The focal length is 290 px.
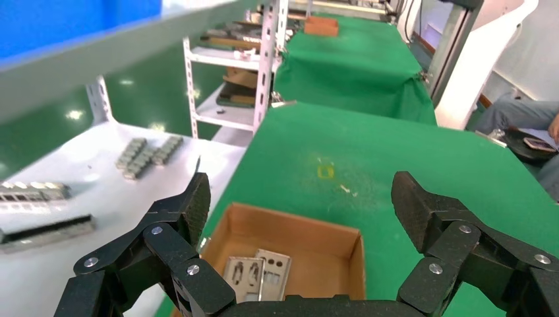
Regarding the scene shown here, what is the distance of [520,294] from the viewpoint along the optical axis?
3.56 inches

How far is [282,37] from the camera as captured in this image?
1276 mm

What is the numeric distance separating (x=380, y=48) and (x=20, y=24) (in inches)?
58.74

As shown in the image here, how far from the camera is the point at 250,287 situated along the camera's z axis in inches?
13.10

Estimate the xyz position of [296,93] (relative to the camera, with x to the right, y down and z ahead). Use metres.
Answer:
(0.075, -0.307, 1.283)

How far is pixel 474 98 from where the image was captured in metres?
1.65

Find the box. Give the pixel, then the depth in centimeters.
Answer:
[309,244], 38.8 centimeters

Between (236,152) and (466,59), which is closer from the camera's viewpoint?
(236,152)

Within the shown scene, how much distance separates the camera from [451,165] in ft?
1.97

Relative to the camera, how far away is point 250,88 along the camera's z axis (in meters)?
1.90

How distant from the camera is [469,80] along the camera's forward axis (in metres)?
1.60

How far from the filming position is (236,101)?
5.781ft

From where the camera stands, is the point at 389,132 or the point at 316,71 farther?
the point at 316,71

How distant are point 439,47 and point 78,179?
1.90 metres

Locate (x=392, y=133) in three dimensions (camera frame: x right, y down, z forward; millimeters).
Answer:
(268, -68, 683)

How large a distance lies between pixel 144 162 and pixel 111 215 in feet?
0.51

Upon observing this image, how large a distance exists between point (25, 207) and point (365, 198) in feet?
2.15

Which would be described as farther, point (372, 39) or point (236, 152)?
point (372, 39)
